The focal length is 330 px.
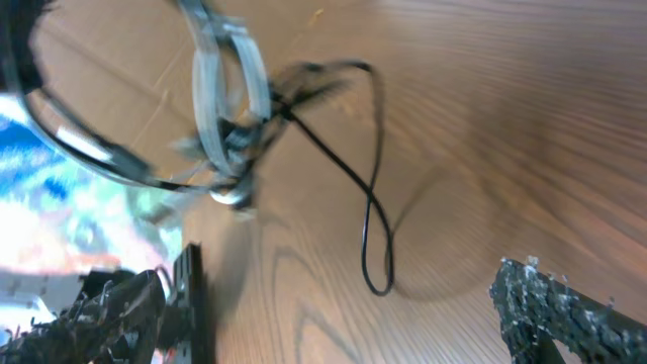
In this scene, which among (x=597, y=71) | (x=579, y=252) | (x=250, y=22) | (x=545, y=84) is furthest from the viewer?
(x=250, y=22)

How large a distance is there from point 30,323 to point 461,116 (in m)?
0.531

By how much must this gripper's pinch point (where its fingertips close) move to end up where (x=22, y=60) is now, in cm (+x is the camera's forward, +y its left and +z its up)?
(7.6, 15.6, 9.8)

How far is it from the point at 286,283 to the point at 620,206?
33.1 cm

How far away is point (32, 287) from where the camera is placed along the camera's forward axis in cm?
39.6

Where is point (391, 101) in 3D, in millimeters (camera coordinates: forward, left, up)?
(451, -98, 109)

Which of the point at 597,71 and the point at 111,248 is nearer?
the point at 597,71

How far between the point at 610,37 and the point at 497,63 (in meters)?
0.092

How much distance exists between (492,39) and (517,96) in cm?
10.1

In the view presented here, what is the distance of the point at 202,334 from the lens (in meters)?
0.477

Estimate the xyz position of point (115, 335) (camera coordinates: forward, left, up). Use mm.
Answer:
(74, 47, -35)

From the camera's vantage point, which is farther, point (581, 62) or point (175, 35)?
point (175, 35)

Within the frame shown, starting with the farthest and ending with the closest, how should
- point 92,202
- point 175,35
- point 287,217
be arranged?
point 92,202 → point 175,35 → point 287,217

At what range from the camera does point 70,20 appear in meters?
0.747

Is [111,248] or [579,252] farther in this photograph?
[111,248]

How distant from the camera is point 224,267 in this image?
548mm

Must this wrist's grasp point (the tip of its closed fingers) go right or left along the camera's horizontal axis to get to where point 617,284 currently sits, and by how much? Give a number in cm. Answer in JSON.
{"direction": "right", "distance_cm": 17.6}

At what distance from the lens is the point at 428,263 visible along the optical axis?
28.8cm

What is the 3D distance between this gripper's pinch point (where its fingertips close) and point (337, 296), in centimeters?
26.2

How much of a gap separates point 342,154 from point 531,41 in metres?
0.253

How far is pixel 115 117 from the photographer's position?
0.860 metres

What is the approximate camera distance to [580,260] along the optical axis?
211mm

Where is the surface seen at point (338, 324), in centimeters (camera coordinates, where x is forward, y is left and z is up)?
(32.3, -1.8, -14.2)

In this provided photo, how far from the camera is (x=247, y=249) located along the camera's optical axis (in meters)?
0.527

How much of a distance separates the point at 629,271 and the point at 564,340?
0.183 metres

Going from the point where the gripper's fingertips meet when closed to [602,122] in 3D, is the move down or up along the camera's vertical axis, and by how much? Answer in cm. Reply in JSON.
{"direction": "up", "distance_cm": 7.8}

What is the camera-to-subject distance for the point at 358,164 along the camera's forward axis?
0.431 m
